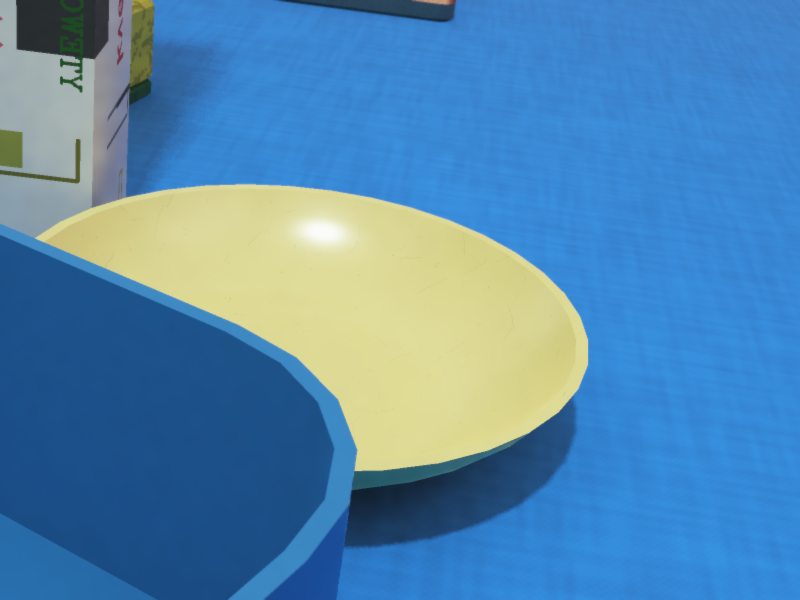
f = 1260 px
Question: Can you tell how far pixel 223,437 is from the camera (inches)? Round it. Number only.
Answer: 9

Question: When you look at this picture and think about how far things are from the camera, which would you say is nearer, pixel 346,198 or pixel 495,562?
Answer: pixel 495,562

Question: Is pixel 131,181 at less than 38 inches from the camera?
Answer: Yes.

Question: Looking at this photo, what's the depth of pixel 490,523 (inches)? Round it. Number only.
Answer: 11

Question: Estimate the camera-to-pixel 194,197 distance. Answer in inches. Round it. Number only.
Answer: 14

